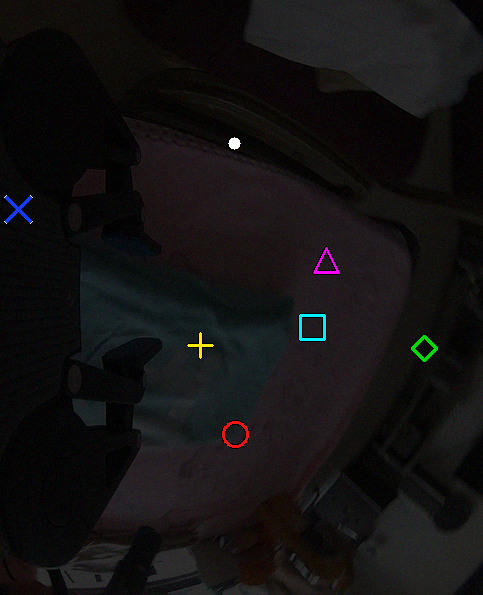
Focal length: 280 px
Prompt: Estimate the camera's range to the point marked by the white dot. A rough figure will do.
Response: 203 millimeters.

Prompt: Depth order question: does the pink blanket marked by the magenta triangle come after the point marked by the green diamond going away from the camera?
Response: No.

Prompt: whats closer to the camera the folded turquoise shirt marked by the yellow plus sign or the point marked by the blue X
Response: The point marked by the blue X.

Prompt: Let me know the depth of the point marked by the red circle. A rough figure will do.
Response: 308 millimeters.

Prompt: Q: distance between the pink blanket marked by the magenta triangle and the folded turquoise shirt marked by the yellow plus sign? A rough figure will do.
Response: 167 millimeters.

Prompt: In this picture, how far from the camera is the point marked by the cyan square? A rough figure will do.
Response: 320 millimeters.

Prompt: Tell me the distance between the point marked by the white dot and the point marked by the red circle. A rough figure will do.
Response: 310 millimeters.

